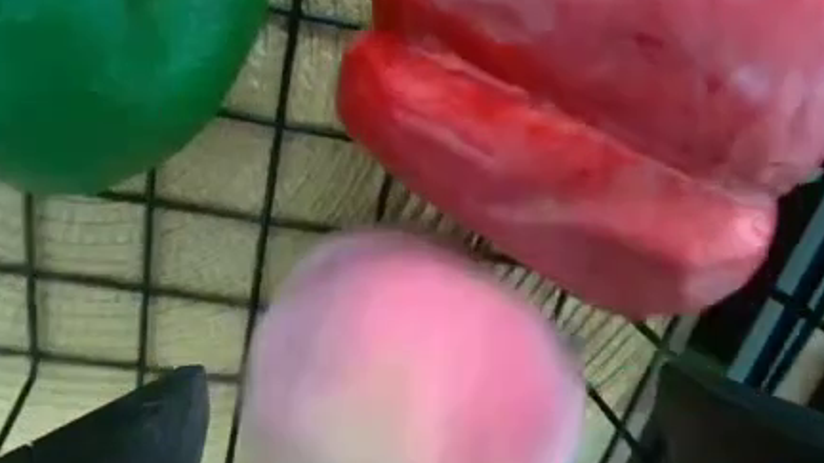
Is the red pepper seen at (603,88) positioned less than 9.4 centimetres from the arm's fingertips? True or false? true
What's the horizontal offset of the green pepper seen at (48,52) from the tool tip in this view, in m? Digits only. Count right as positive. -0.058
